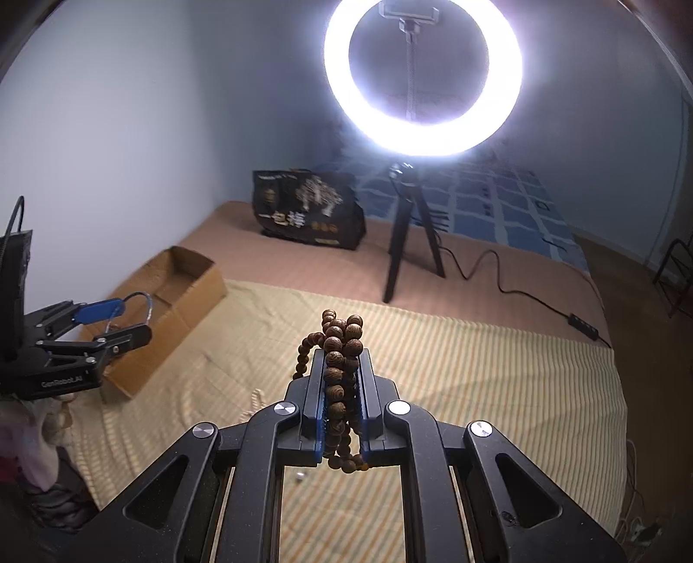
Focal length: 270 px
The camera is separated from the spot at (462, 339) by 33 centimeters.
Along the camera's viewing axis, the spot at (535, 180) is 93 centimeters out.
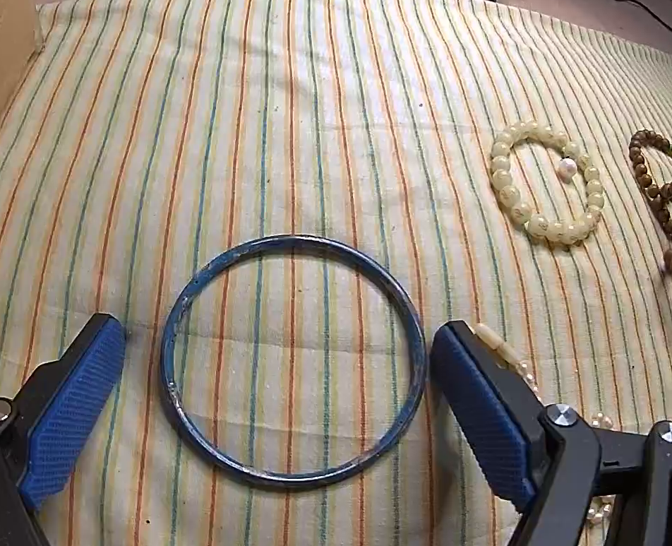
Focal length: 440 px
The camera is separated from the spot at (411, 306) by 12 centimeters.
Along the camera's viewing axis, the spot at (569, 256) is 14 centimeters out.
